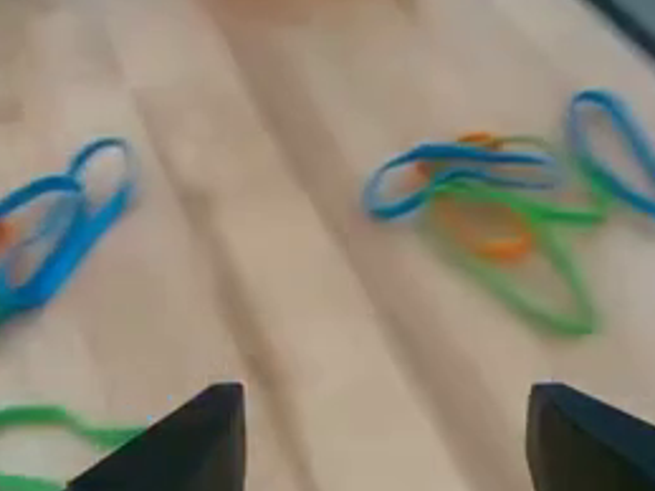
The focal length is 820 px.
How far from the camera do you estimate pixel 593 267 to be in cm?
30.1

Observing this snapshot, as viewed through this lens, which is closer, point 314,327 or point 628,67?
point 314,327

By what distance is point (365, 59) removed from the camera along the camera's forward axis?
0.39 metres

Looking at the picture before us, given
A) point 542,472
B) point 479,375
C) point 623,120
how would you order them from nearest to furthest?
point 542,472, point 479,375, point 623,120

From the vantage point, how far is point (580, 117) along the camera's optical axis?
36.1 centimetres

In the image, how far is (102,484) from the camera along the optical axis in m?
0.07

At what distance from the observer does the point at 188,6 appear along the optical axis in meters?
0.41

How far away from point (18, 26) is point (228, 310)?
0.21 meters

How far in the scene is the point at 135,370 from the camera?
264 mm

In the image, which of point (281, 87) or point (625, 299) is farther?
point (281, 87)

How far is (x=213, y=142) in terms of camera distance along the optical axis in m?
0.34

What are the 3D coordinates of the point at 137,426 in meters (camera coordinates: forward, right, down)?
(0.250, -0.059, 0.056)

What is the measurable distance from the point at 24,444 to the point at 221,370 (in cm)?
6.4

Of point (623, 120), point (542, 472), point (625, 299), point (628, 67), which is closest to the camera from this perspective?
point (542, 472)

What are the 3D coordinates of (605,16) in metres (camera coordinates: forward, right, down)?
(0.418, 0.139, -0.114)

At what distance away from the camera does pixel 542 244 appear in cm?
30.8

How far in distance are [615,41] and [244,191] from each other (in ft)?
0.67

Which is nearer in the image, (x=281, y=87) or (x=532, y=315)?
(x=532, y=315)

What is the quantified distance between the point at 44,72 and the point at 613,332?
0.27 m

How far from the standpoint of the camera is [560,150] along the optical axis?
345 millimetres

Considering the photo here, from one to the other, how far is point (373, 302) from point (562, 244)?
0.08m

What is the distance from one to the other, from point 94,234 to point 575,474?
9.52 inches

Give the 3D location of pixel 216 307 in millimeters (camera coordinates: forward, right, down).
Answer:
(283, -39, 22)
